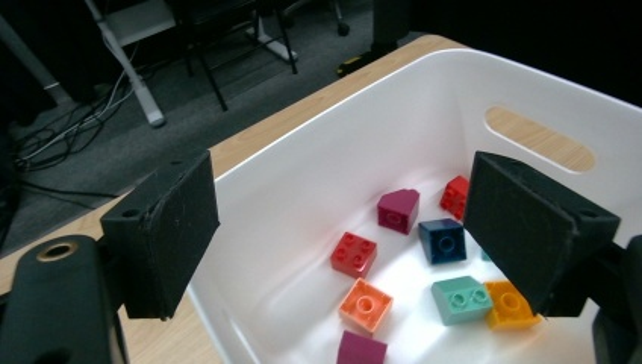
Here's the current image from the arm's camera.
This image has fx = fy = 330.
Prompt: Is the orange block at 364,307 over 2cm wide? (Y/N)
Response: Y

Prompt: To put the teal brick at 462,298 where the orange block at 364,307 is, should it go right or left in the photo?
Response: left

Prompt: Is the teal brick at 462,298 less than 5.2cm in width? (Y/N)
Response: Y

